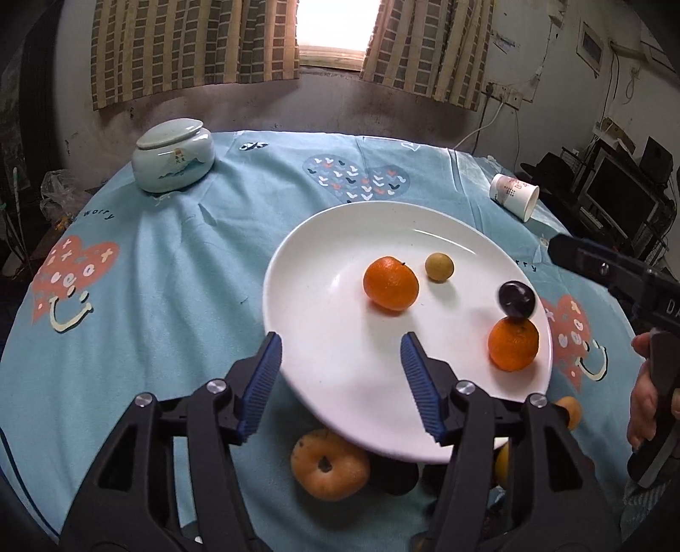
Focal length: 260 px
Q1. How much distance lies between the point at (x=227, y=86) and the small yellow-green fruit at (x=439, y=266), point to point? Round it.
A1. 96 cm

Q2. Who's closer to the camera, the dark plum at (x=517, y=299) or the small yellow-green fruit at (x=439, y=266)?
A2. the dark plum

Q3. Camera distance of the point at (x=259, y=322)? Round it.
A3. 19 cm

Q4. I'd like the distance from the camera to the point at (x=454, y=73). Round it.
A4. 63 cm

Q5. The point at (x=440, y=90) further away than the paper cup at (x=513, y=196)?
A5. yes

Q6. Where along the depth axis is the lidded ceramic jar at (x=172, y=155), counting from the camera? Round it.
A6. 27 cm

Q7. Length of the straight line joining the point at (x=512, y=226) and the lidded ceramic jar at (x=172, y=155)? Round it.
A7. 51 cm

Q8. How far is the dark plum at (x=517, y=299) from the white plate at (x=340, y=382)? Round it.
A8. 14 cm

